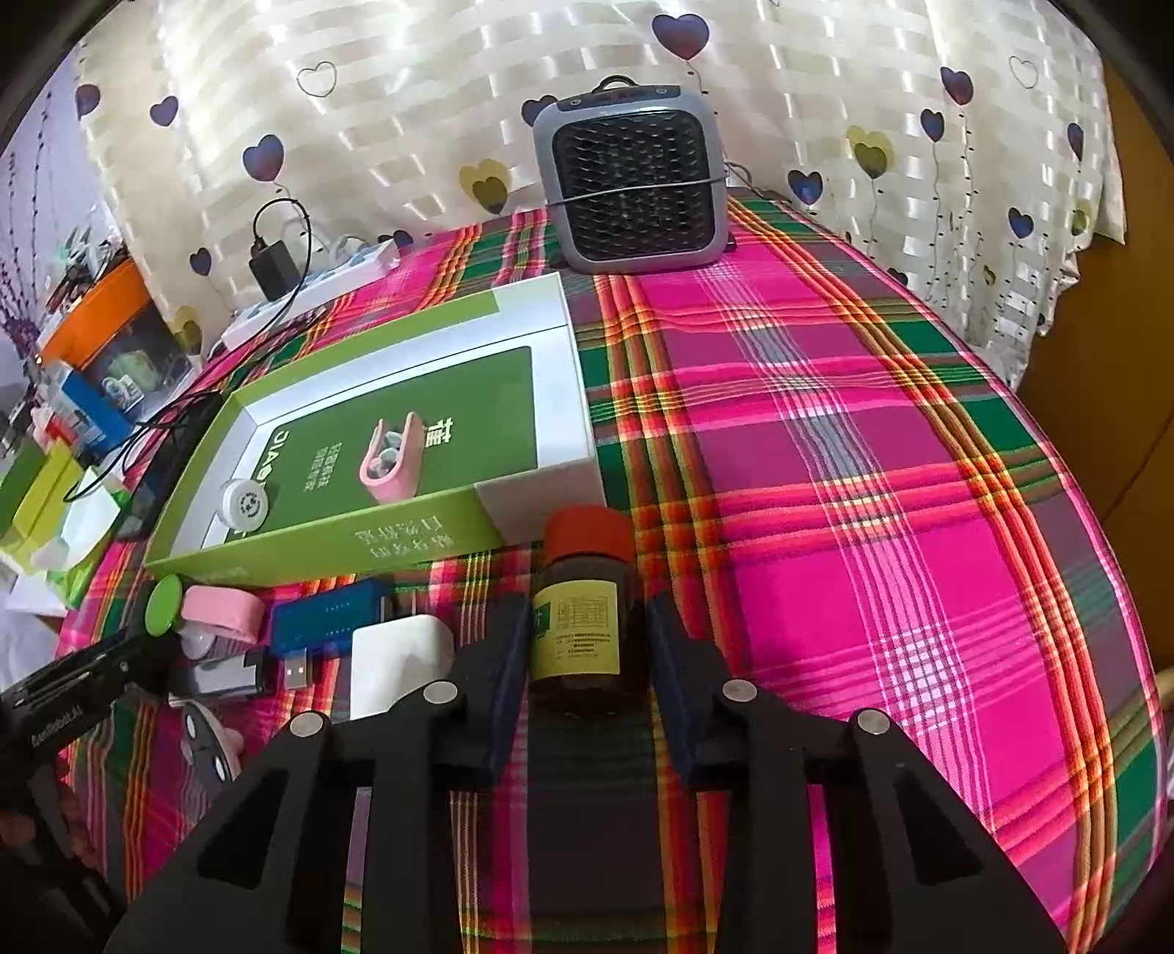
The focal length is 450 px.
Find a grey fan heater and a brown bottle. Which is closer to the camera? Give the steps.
Grey fan heater: pixel (629, 160), depth ~ 21.7 cm
Brown bottle: pixel (588, 654), depth ~ 9.9 cm
Comparison: 9.9 < 21.7
Closer: brown bottle
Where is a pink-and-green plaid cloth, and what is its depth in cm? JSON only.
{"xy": [845, 505], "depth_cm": 14.3}
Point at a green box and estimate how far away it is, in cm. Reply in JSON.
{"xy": [486, 365], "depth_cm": 23.6}
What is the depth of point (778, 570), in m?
0.13
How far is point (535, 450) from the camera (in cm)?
18.7
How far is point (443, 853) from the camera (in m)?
0.05
